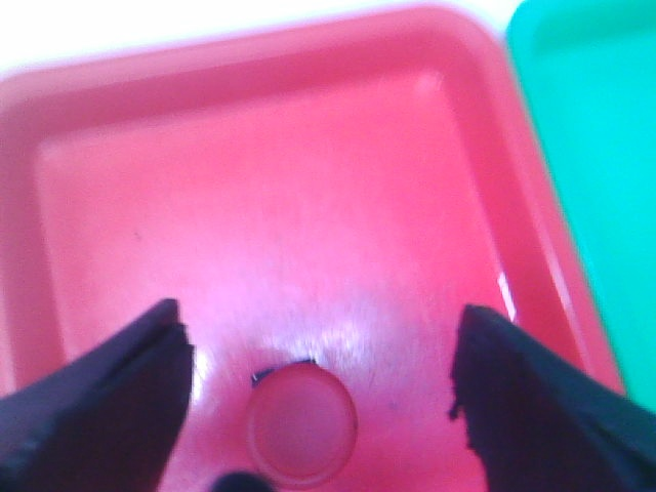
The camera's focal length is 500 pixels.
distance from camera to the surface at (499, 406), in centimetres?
Roughly 9.1cm
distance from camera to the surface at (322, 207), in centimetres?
Roughly 25.9cm
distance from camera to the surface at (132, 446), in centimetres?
Roughly 8.2cm
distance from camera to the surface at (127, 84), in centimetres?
Roughly 23.8cm
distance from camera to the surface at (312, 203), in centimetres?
Roughly 25.9cm
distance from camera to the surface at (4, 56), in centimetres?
Roughly 26.0cm
